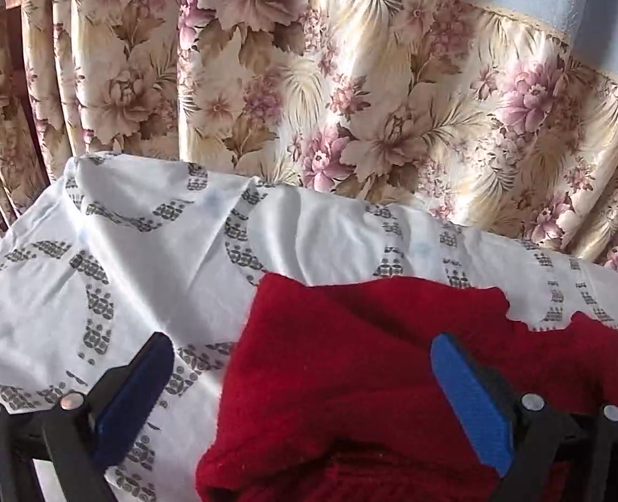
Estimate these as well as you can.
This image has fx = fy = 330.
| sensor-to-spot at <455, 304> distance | 219 mm. |
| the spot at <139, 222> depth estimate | 257 mm. |
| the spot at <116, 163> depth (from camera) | 309 mm. |
